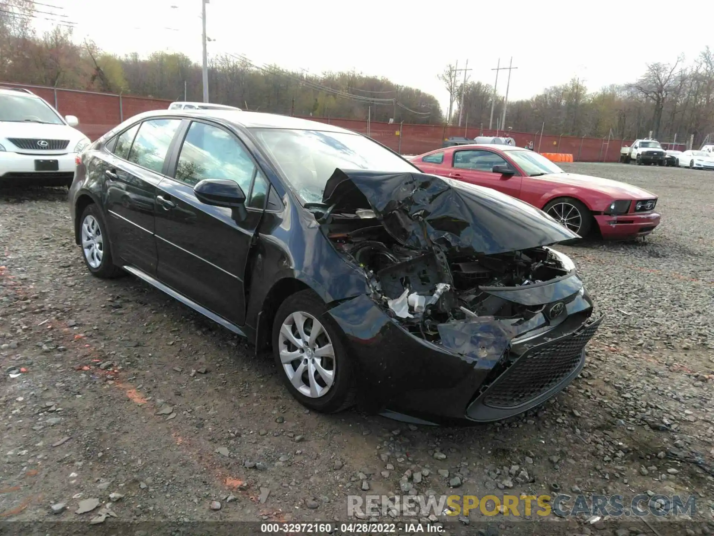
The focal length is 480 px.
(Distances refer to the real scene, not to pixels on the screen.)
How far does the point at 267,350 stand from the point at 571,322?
6.14ft

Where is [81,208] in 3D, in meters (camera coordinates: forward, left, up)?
(4.70, 2.67, 0.58)

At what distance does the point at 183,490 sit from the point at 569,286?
2364mm

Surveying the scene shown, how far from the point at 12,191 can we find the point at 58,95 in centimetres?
1380

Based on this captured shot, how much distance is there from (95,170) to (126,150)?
18.1 inches

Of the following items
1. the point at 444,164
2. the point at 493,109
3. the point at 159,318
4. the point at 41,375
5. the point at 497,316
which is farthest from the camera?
the point at 493,109

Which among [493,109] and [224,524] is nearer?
[224,524]

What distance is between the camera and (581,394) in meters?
3.19

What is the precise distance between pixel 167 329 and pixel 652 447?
333cm

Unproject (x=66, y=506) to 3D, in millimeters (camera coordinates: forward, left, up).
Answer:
(2086, 1252, -1023)

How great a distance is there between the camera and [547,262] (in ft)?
10.6

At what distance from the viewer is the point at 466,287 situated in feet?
9.29

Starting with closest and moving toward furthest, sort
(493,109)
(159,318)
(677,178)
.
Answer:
(159,318) → (677,178) → (493,109)

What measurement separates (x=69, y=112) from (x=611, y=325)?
22.3 meters

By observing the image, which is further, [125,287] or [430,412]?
[125,287]

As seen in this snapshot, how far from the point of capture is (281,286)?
284cm

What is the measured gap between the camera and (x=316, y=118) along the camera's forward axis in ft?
96.0

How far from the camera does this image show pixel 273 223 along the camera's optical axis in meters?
2.90

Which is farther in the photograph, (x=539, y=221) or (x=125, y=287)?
(x=125, y=287)

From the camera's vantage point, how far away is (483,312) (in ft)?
8.44

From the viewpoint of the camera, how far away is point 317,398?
8.94 feet

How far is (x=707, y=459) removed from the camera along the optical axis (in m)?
2.62

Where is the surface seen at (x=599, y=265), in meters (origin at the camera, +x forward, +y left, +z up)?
(6.29, -3.15, 0.03)
